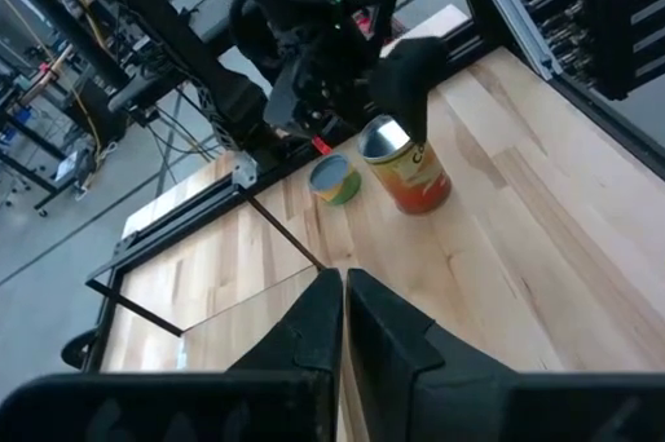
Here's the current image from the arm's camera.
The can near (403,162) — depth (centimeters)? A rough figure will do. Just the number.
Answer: 41
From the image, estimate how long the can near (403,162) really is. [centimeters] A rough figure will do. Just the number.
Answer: 12
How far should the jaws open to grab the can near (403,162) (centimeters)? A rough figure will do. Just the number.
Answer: 6
